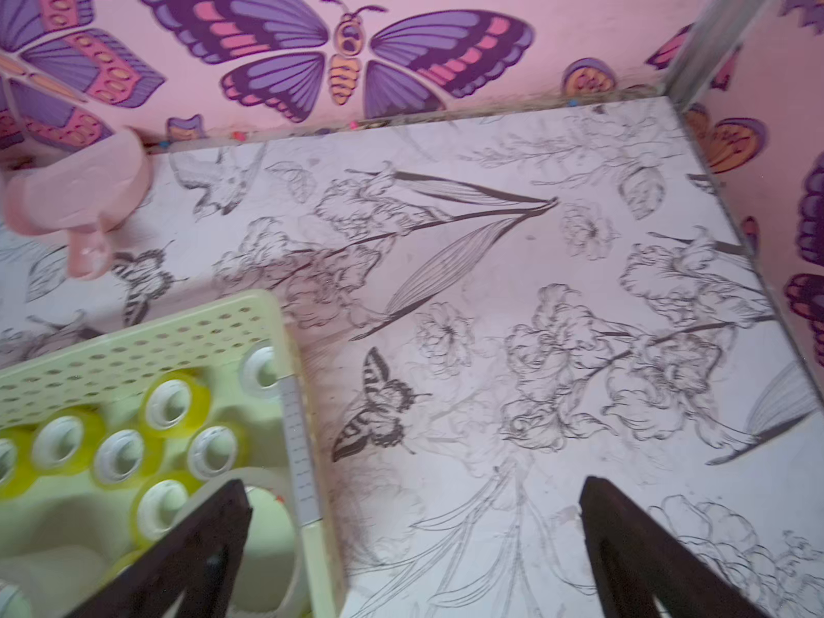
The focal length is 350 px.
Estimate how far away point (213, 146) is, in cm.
40.7
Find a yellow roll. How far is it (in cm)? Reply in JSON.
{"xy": [176, 402], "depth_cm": 30.1}
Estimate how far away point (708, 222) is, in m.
0.34
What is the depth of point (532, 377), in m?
0.30
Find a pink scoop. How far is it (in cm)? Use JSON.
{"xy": [76, 198], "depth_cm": 38.3}
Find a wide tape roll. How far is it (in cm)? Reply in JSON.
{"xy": [262, 479], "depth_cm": 23.3}
